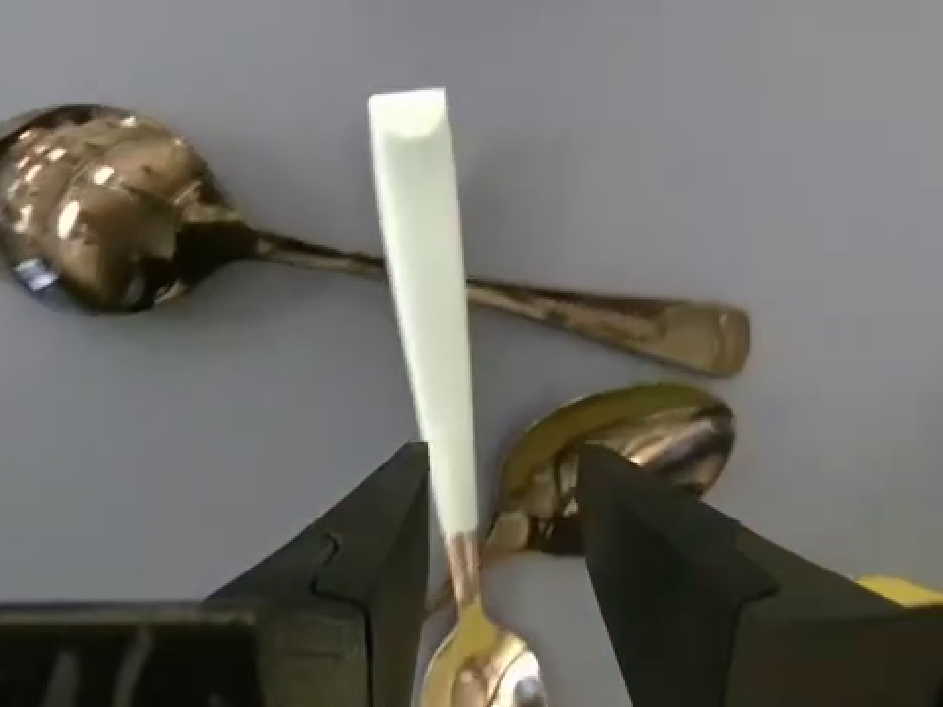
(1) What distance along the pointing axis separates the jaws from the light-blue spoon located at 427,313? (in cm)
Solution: ~2.0 cm
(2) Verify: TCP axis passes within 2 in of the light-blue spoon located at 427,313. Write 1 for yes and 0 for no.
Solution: 1
